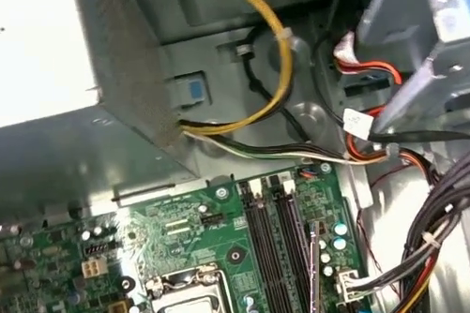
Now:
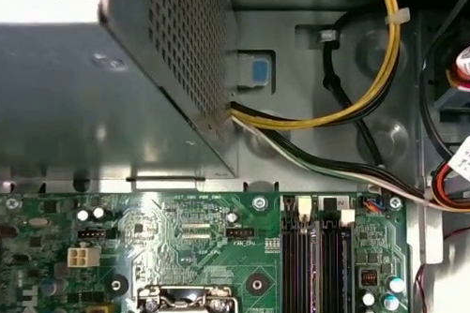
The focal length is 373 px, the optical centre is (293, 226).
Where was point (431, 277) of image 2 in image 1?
[370, 219]
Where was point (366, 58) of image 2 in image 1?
[277, 60]
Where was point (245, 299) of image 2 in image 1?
[229, 269]
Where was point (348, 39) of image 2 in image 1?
[260, 48]
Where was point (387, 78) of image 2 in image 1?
[290, 76]
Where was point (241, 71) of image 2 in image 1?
[181, 93]
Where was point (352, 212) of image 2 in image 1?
[291, 182]
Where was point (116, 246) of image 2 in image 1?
[118, 254]
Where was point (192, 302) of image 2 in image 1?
[189, 281]
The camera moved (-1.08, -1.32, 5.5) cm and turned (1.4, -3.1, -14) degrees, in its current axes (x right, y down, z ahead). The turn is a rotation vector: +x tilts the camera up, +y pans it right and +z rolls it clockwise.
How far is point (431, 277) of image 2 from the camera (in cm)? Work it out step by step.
Same point in image 1: (370, 219)
Lens distortion: small
Corrected for the turn = (370, 219) rotated by (-1.4, 3.1, 14) degrees = (389, 250)
Disparity in x = 389 - 431 = -42 px
Pixels from centre = 389 - 293 = 96 px
Depth = (focal length * move right - pixels from centre * move ahead) / disparity = (373 * (-1.08) - 96 * 5.5) / (-42) = (-402.84 - 528) / (-42) = -930.84 / (-42) = 22.2 cm
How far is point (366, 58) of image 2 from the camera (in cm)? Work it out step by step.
Same point in image 1: (277, 60)
Lens distortion: small
Corrected for the turn = (277, 60) rotated by (-1.4, 3.1, 14) degrees = (336, 74)
Disparity in x = 336 - 366 = -30 px
Pixels from centre = 336 - 293 = 43 px
Depth = (focal length * move right - pixels from centre * move ahead) / disparity = (373 * (-1.08) - 43 * 5.5) / (-30) = (-402.84 - 236.5) / (-30) = -639.34 / (-30) = 21.3 cm
